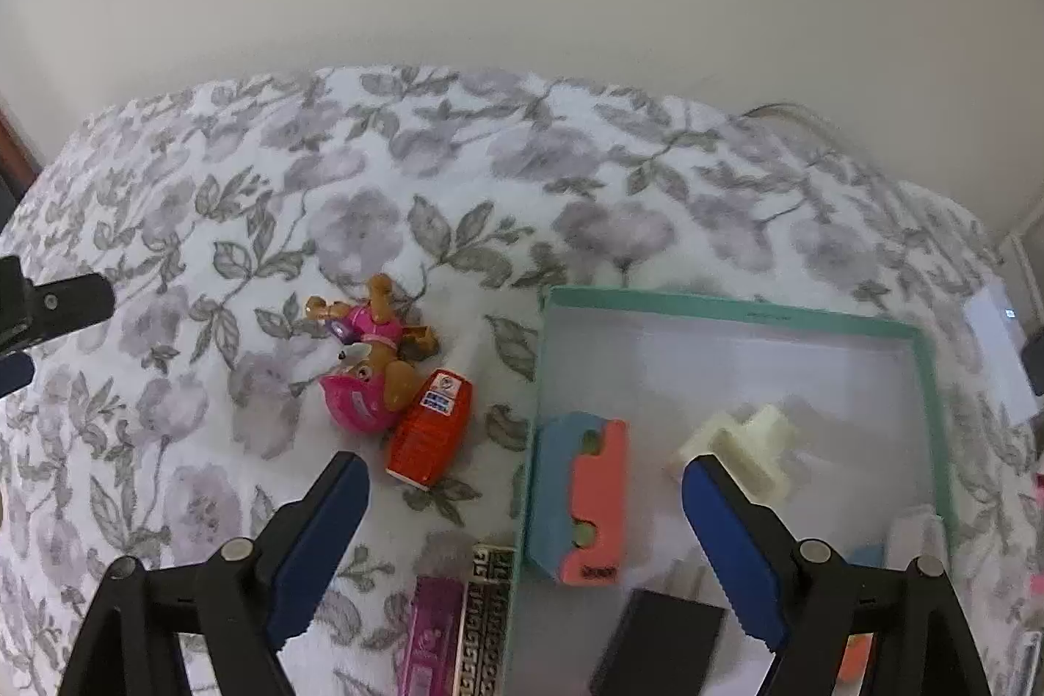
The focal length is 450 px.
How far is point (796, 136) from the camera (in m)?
0.305
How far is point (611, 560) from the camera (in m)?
0.156
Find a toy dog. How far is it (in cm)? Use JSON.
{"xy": [372, 386], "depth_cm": 18.3}
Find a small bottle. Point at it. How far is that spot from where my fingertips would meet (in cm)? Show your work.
Where the fingertips would meet: at (525, 455), depth: about 12.9 cm
Small bottle: at (429, 432), depth: about 18.7 cm
Ahead = object depth - fingertip depth = 18.7 - 12.9 = 5.8 cm
Right of the fingertips: about -4.0 cm
Down from the fingertips: about 0.7 cm
Total distance = sqrt(ahead^2 + right^2 + down^2) = sqrt(5.8^2 + (-4.0)^2 + 0.7^2) = 7.1 cm
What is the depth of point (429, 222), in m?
0.261
